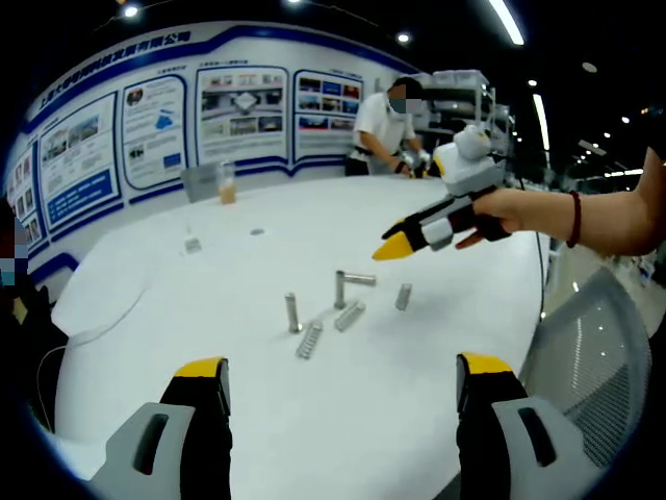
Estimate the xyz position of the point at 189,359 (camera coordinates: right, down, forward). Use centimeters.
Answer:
(-18.4, 12.9, 20.5)

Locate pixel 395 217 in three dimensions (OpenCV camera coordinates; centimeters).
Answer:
(17.9, -12.0, 67.1)

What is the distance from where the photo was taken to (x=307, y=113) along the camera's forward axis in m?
2.03

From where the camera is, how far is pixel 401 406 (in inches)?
6.88

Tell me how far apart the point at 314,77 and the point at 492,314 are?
263.7 cm

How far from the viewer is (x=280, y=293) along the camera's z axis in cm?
33.4

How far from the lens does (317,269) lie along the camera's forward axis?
39.8cm

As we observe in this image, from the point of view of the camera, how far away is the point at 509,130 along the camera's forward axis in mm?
2257

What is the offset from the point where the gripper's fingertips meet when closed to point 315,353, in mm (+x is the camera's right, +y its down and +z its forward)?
(-30, 55, 122)

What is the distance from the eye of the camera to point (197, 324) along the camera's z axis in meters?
0.26

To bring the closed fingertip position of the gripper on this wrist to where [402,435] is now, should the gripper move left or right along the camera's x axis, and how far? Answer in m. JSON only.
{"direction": "right", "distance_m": 0.055}

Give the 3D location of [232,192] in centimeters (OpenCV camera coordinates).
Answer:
(-43.1, -25.7, 79.8)

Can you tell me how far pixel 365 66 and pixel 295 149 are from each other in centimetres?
155.3

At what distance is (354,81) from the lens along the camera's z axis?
2.12 m

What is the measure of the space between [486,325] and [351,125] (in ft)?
9.02

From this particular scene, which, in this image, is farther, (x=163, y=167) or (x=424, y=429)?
(x=163, y=167)

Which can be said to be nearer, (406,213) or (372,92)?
(406,213)

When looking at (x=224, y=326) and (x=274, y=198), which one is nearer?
(x=224, y=326)

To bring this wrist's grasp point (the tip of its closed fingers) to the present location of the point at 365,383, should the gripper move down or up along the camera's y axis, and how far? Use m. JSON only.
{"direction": "down", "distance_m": 0.075}

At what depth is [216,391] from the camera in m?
0.07

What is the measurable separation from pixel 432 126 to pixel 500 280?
2.36 metres

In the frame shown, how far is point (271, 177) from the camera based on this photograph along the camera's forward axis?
2.17 metres

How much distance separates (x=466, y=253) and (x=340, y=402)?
0.44 meters

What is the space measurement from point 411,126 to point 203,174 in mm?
1714

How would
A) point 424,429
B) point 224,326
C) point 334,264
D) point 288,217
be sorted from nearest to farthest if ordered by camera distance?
point 424,429
point 224,326
point 334,264
point 288,217

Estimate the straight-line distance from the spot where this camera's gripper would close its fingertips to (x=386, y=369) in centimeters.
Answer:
13.2

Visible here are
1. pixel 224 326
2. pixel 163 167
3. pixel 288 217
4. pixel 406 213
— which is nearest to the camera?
pixel 224 326
